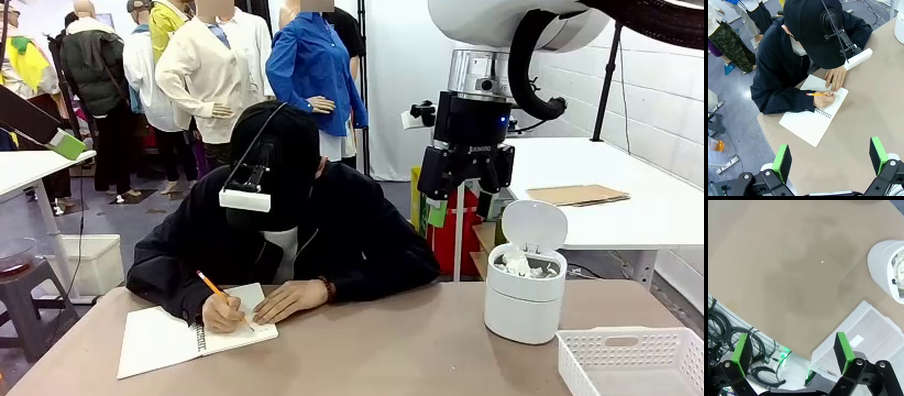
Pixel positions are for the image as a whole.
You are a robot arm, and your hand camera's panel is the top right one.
The distance between the lens and the surface at x=814, y=97 is 596 millimeters.
Comparing the surface at x=802, y=126 and the surface at x=722, y=93, the more distant object is the surface at x=722, y=93.
Seen from the camera, the pencil @ x=817, y=94 lies at a depth of 585 millimeters.
Of the surface at x=869, y=123 and the surface at x=810, y=77, the one with the larger depth is the surface at x=810, y=77.
In this image, the depth of the notebook @ x=808, y=122 is roughly 628 millimeters.
The real-world distance between the surface at x=815, y=90 and the notebook @ x=808, y=122 is approximately 142 millimeters.
